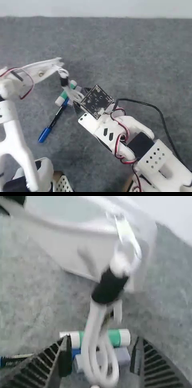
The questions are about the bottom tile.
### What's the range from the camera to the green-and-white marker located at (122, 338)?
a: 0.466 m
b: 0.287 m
b

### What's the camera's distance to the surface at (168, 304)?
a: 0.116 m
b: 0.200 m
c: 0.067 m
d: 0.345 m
d

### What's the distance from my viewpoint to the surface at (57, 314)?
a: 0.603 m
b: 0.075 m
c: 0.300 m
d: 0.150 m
c

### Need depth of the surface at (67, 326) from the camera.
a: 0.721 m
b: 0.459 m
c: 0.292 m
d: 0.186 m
c

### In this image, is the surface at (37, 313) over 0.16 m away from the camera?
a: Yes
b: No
a

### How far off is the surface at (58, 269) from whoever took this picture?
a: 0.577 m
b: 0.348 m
b

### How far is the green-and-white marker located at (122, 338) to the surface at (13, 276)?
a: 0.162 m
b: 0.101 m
a

